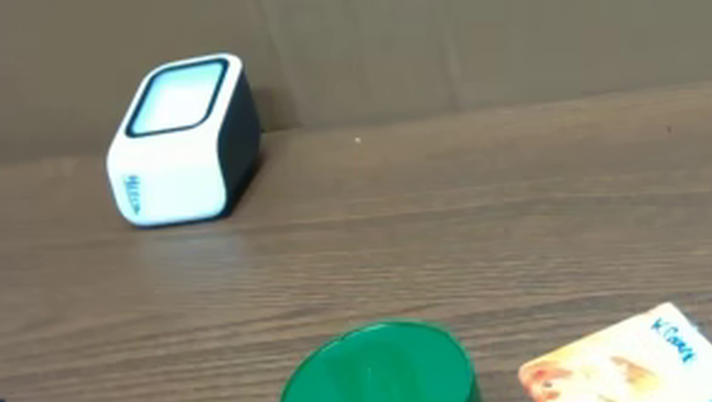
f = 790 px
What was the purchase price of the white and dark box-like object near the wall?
The photo cannot reveal its price.
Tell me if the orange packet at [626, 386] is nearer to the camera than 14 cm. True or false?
false
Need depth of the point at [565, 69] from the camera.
60.2 cm
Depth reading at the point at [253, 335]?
45.1 cm
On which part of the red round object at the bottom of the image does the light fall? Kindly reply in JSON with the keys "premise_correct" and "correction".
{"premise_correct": false, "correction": "The round object at the bottom of the image is green, not red."}
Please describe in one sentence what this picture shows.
The picture shows a brown wood-grain surface on which stand a white and dark box-like object, a round green item and a partly visible light-coloured item with orange patterning and handwriting-like lettering.
